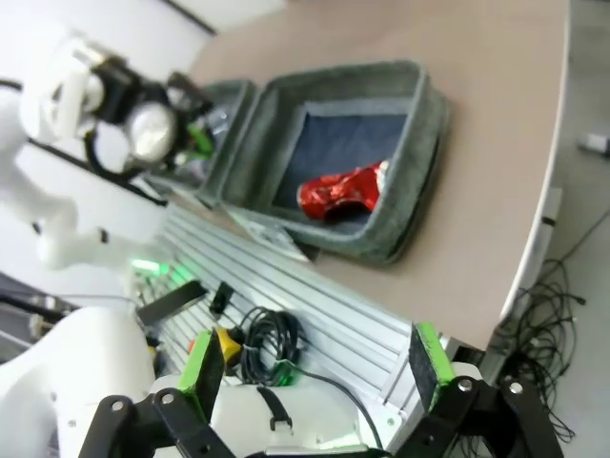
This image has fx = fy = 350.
Please tell me the depth of the red can seen at column 343, row 191 as seen from the camera. Report lengths in m. Roughly is fine.
Answer: Approximately 0.40 m
distance camera point column 322, row 168
Report lengths in m. Roughly is fine.
Answer: Approximately 0.49 m
Hey, which is nearer the camera, the basket seen at column 431, row 114 or point column 561, row 314?
Answer: The basket seen at column 431, row 114
Relative to the camera, is point column 145, row 220 nearer than point column 340, row 273?
Answer: No
